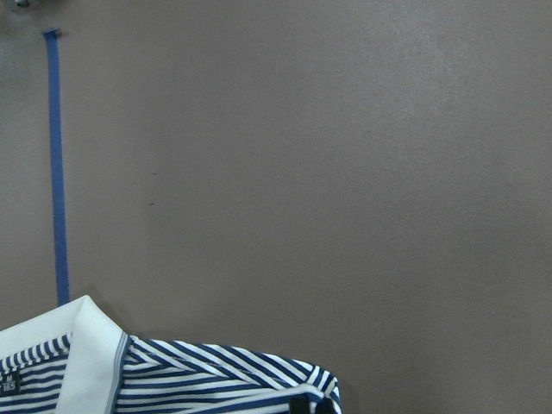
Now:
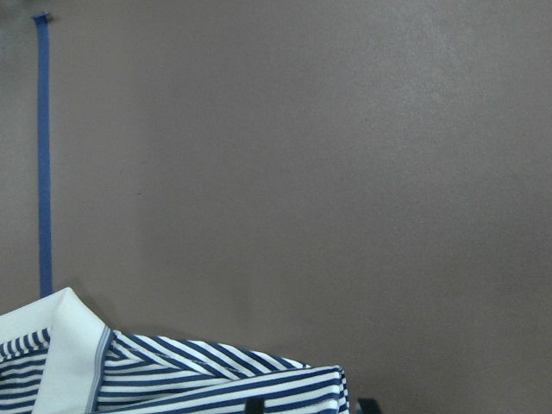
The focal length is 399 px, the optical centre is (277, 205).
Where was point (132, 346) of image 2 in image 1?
[149, 350]
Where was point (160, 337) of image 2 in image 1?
[176, 341]
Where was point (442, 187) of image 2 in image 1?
[441, 195]
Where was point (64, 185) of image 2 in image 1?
[78, 196]
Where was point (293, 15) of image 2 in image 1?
[296, 30]
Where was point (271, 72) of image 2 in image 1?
[276, 86]
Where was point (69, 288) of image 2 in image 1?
[87, 296]
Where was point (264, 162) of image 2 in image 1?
[271, 173]
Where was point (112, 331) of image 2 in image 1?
[129, 336]
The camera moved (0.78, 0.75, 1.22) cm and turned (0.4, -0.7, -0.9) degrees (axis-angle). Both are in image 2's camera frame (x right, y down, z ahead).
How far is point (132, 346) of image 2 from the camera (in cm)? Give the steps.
In image 1: (149, 350)
Lens distortion: small
Without the rotation = (149, 350) rotated by (-0.4, 0.7, 0.9) degrees = (152, 351)
Shift in x = 152 - 132 = 20 px
Pixels from centre = 152 - 277 = -125 px
Depth = (focal length * move right - pixels from centre * move ahead) / shift = (399 * 0.78 - (-125) * 1.22) / 20 = (311.22 - (-152.5)) / 20 = 463.72 / 20 = 23.2 cm
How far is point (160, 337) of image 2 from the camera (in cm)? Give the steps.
In image 1: (176, 341)
Lens distortion: small
Without the rotation = (176, 341) rotated by (-0.4, 0.7, 0.9) degrees = (179, 342)
Shift in x = 179 - 160 = 19 px
Pixels from centre = 179 - 277 = -98 px
Depth = (focal length * move right - pixels from centre * move ahead) / shift = (399 * 0.78 - (-98) * 1.22) / 19 = (311.22 - (-119.56)) / 19 = 430.78 / 19 = 22.7 cm
